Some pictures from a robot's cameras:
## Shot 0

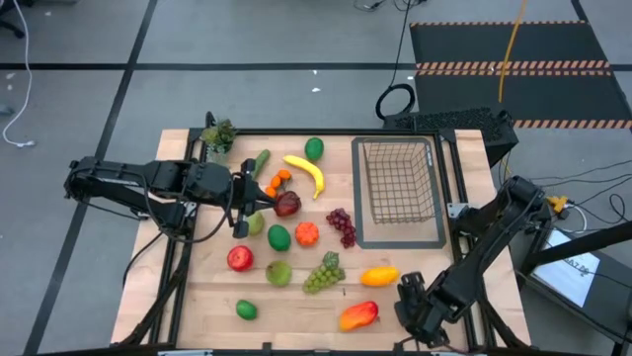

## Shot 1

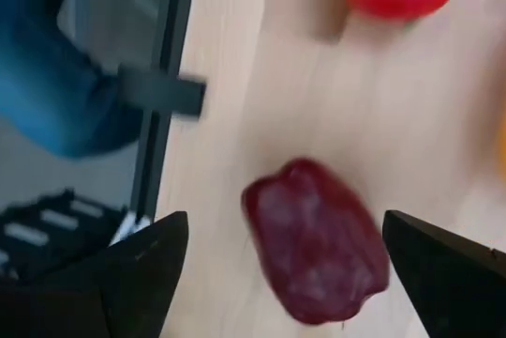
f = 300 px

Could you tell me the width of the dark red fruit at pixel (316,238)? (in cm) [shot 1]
6.0 centimetres
